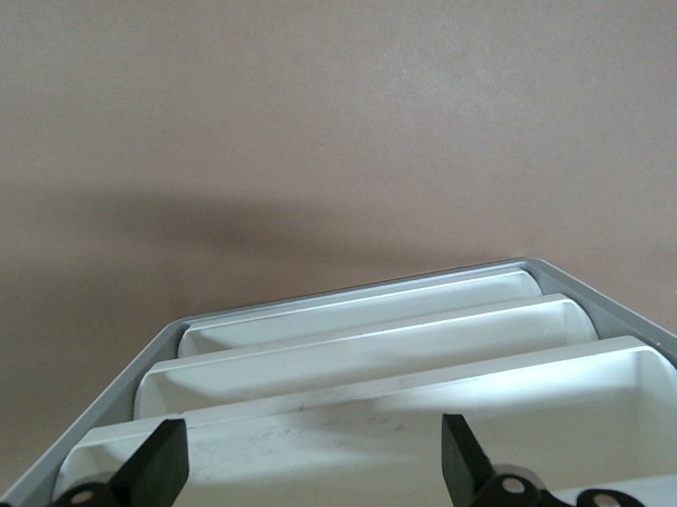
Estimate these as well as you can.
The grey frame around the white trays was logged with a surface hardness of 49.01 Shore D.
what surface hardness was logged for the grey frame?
It was logged at 49.01 Shore D.
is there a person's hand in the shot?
No, there's no hand in view.
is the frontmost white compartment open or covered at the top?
It's open at the top.
Between the white drawer lip near 352,396 and pixel 565,35, what's the distance?
~270 mm
how far away is pixel 565,35 from the camera in this shot
~283 mm
How far is the white drawer lip near 352,396 from where the picture was taken?
~181 mm
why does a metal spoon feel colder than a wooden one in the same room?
Metal conducts heat away from your skin faster than wood does.
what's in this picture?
A grey-framed unit with several white plastic trays or drawers stands against a plain brownish surface, with two black gripper fingers at the bottom edge.
